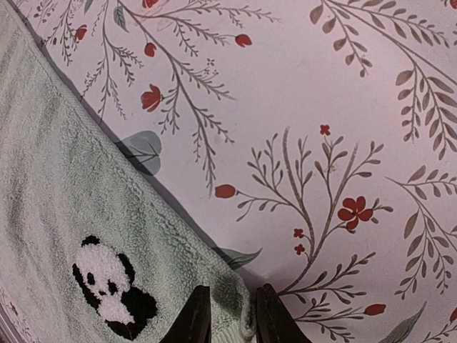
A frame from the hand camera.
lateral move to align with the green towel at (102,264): left by 7.0 centimetres
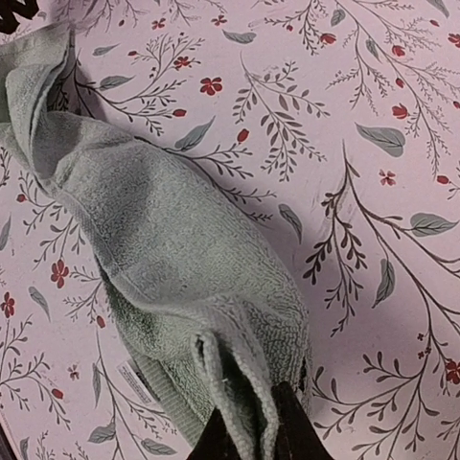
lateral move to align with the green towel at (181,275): left by 3.5 centimetres
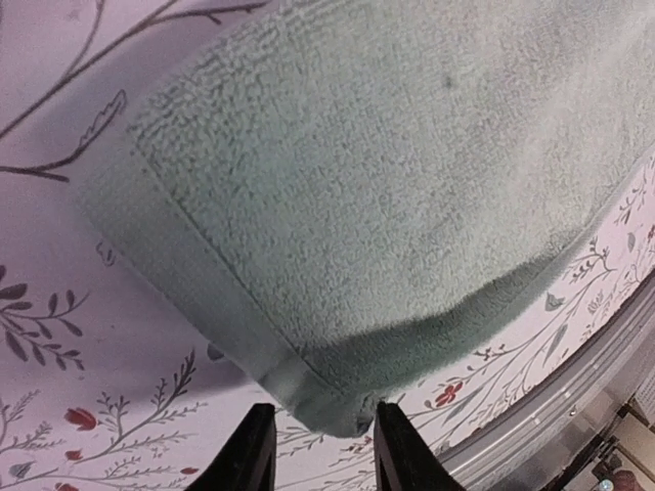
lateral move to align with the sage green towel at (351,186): right by 0.7 centimetres
